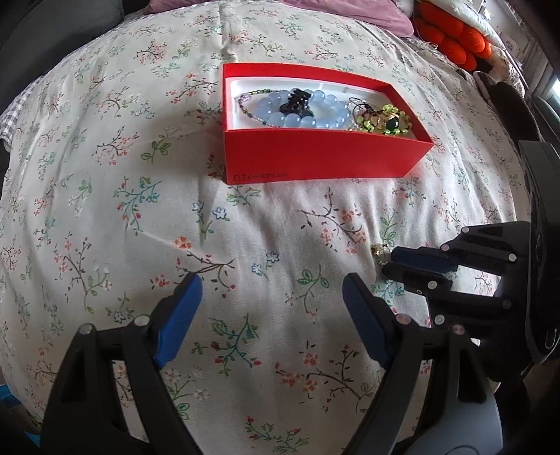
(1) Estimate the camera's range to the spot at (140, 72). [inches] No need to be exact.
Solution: Close to 8 inches.
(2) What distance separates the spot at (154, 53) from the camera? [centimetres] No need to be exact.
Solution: It's roughly 22 centimetres from the lens.
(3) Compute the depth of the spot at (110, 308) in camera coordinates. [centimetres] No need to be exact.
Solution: Roughly 11 centimetres from the viewpoint.
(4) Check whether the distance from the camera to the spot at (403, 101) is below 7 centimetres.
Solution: no
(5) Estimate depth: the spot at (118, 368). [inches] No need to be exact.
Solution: Maybe 4 inches.
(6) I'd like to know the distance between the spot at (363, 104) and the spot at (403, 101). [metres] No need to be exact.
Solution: Somewhere around 0.06 metres.
